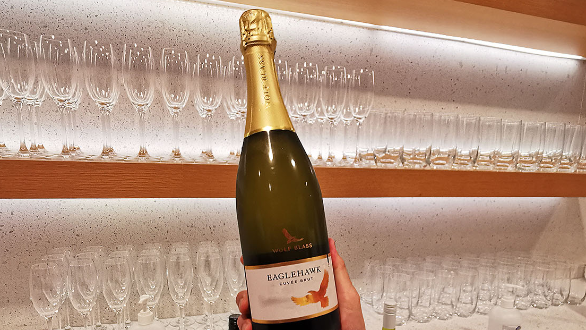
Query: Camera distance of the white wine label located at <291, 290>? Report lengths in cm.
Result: 47.7 cm.
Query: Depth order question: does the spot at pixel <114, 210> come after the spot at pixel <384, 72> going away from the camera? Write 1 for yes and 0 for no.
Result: 0
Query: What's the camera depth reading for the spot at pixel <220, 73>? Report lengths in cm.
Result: 83.5 cm.
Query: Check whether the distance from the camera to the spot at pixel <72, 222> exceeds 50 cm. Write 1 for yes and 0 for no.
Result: 1
